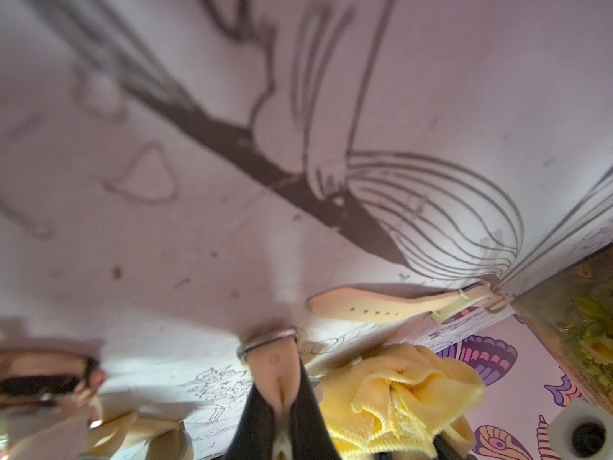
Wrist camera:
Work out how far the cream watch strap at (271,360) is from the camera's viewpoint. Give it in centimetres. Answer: around 8.0 centimetres
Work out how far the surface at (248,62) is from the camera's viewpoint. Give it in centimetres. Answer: around 2.5 centimetres
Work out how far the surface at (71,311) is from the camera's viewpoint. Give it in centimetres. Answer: around 3.9 centimetres
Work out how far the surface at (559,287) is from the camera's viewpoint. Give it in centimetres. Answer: around 29.0 centimetres
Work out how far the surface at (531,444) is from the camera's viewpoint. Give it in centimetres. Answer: around 53.6 centimetres
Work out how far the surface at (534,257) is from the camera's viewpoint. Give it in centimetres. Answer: around 16.7 centimetres
